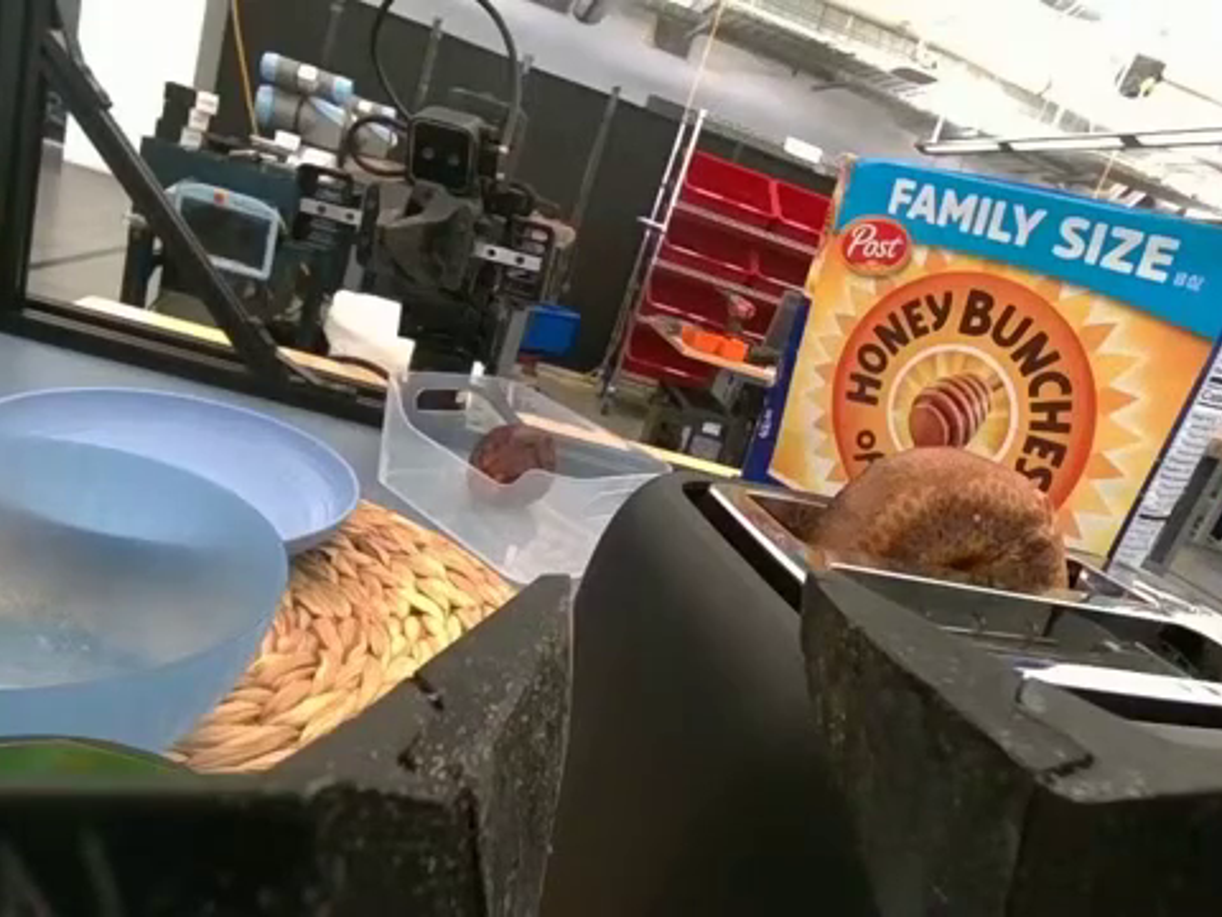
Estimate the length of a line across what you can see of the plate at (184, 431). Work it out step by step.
True size ≈ 19.0 cm
Edges: (25, 393), (351, 509)
Size in pixels = √((351 − 25)² + (509 − 393)²) = 346 px
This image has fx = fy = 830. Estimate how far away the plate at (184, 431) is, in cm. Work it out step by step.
Depth = focal length × true size ÷ size in pixels = 830 × 19.0 ÷ 346 = 45.6 cm
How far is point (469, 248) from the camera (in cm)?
54.4
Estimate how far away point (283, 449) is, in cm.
51.8
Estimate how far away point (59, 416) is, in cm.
45.8
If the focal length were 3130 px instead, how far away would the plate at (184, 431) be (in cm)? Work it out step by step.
Depth = focal length × true size ÷ size in pixels = 3130 × 19.0 ÷ 346 = 171.9 cm
